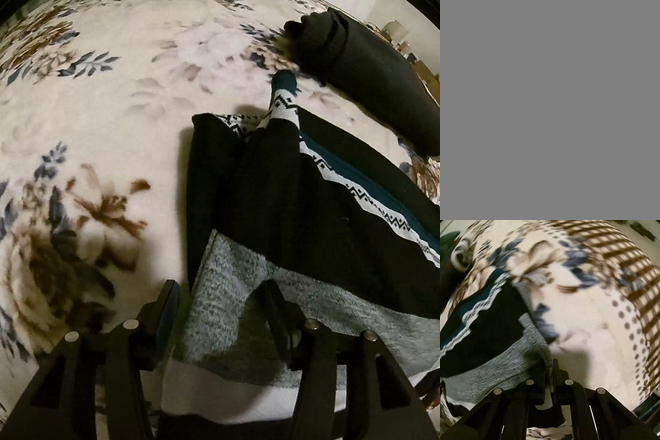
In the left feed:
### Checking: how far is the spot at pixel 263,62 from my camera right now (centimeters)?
17.4 cm

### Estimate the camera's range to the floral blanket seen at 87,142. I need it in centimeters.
12.6 cm

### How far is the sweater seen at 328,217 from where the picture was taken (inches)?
4.4 in

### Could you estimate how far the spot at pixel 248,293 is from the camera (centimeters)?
10.3 cm

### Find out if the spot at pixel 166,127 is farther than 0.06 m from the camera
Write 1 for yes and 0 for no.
1

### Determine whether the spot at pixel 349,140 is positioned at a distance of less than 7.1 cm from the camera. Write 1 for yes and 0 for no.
0

